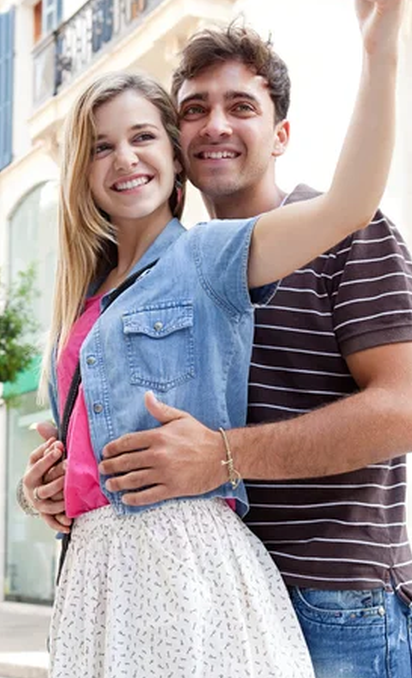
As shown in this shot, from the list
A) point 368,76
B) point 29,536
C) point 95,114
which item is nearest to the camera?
point 368,76

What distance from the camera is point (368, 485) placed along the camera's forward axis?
218 cm

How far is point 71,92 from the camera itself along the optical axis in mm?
13797

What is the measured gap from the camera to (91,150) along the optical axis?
2176 millimetres

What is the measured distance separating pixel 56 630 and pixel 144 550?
0.84 feet

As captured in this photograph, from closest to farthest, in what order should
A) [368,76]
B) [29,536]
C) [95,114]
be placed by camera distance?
[368,76] → [95,114] → [29,536]

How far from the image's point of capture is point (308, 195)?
236 centimetres

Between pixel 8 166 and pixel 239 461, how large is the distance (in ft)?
52.0

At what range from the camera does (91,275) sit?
2244 millimetres

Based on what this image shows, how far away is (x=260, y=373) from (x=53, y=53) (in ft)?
43.2

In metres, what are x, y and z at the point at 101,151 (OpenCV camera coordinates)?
(-0.19, -0.34, 2.18)

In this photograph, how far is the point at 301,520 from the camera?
2157mm

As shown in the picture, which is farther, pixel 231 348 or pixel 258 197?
pixel 258 197

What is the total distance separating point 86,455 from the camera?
202 cm

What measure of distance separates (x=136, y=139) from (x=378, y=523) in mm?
829

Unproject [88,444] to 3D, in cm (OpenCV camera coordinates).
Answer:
(-20, 18, 202)

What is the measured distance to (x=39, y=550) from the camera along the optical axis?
15.7 metres

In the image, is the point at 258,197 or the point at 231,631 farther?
the point at 258,197

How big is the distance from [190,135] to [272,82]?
268mm

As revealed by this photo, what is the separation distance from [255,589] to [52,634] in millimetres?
392

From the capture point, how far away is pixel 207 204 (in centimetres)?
259

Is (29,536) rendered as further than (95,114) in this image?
Yes

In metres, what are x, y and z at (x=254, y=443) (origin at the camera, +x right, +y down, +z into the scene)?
(0.08, 0.17, 1.95)
